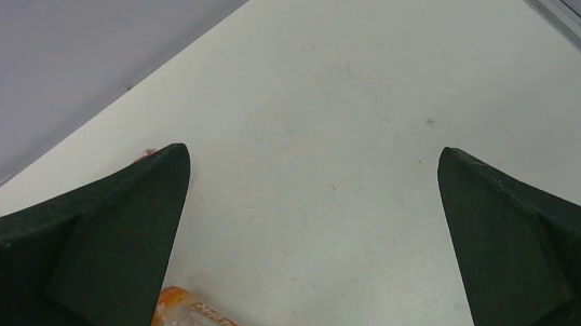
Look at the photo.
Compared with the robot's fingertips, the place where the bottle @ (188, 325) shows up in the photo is lower.
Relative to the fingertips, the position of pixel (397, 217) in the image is lower.
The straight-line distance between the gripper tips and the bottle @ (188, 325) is 0.428 metres.
